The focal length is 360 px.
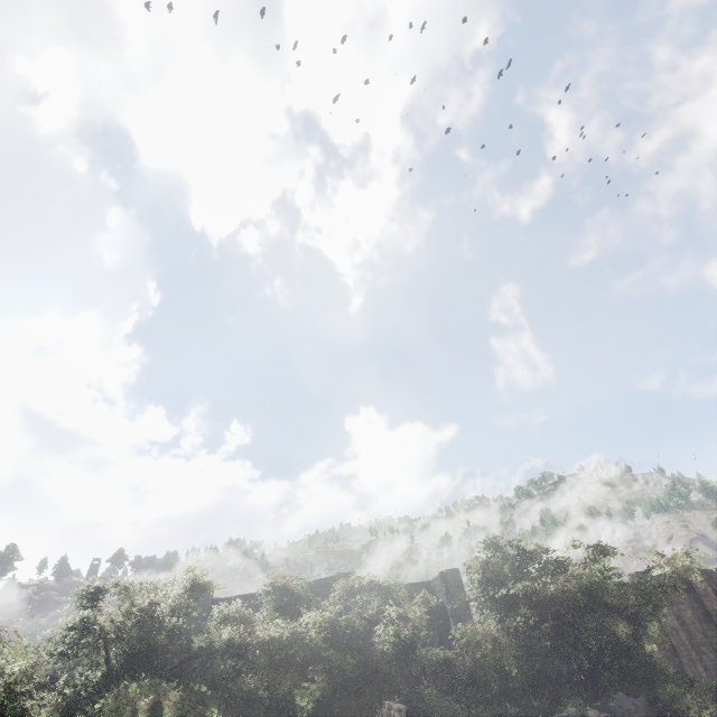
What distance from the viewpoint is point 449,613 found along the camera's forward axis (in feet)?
94.7

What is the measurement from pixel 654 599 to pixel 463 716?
9.92 metres

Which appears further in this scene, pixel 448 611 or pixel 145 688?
pixel 448 611

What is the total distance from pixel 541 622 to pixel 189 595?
1563 centimetres

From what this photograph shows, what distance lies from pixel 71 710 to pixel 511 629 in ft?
51.0

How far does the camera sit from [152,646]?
12.4 metres

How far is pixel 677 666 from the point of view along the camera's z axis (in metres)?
28.7

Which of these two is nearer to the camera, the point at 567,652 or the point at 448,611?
the point at 567,652

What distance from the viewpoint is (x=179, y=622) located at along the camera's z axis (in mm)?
14070

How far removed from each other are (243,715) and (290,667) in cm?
303

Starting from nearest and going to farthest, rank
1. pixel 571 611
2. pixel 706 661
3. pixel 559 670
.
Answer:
pixel 571 611
pixel 559 670
pixel 706 661

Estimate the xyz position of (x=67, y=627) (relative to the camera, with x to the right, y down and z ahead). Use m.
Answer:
(-8.83, 8.18, 10.89)

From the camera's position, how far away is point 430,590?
110 feet

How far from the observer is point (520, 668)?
53.9ft

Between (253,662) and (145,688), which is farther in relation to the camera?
(253,662)

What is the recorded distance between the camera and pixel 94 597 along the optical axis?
11.2 meters

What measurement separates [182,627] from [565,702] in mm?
15245

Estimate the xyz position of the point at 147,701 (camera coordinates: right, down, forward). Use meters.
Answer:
(-5.03, 8.19, 8.55)

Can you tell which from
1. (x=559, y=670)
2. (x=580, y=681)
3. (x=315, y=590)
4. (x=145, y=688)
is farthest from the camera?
(x=315, y=590)

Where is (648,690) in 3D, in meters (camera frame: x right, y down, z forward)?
(11.52, 13.21, 14.26)

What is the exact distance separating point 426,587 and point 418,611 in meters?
24.0

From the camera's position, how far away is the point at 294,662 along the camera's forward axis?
12.5 metres

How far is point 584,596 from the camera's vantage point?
1599 centimetres
